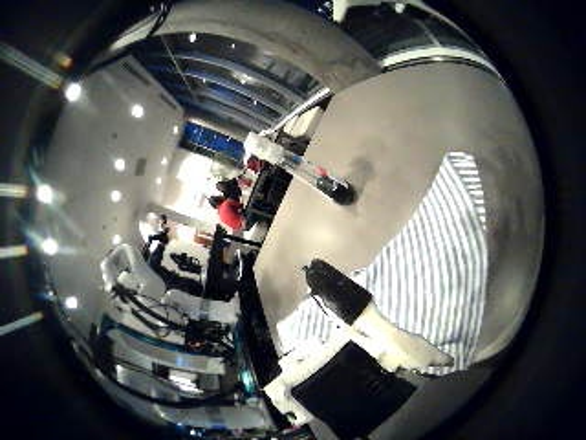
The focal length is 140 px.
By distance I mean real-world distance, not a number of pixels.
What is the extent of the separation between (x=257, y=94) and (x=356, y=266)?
4354 mm

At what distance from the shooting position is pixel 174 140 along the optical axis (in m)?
4.419

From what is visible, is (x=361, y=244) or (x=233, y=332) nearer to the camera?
(x=361, y=244)

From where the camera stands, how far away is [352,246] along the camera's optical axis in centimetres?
25.2

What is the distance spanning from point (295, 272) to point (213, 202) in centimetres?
228.0

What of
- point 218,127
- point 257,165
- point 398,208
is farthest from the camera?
point 218,127

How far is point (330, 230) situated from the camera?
318 millimetres

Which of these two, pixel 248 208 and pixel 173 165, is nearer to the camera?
pixel 248 208

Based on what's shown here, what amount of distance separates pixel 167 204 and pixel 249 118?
5171mm

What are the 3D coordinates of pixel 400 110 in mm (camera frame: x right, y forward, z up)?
(254, 213, 247)

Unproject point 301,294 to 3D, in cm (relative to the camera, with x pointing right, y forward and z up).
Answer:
(2.5, 32.0, -19.4)

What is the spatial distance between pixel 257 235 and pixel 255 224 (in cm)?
18.4

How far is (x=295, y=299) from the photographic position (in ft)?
1.078

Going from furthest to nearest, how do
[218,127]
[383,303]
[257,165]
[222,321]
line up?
[218,127], [257,165], [222,321], [383,303]

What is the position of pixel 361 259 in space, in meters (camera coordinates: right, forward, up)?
(0.125, 0.225, -0.076)

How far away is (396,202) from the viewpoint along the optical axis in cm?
20.0

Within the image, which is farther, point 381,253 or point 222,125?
point 222,125

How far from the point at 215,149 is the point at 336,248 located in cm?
713.7

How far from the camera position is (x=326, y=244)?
12.30 inches

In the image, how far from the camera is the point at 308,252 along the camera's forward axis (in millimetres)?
357

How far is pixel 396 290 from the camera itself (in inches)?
5.59

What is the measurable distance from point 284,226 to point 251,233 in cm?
176.3

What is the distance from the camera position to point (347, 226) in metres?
0.279
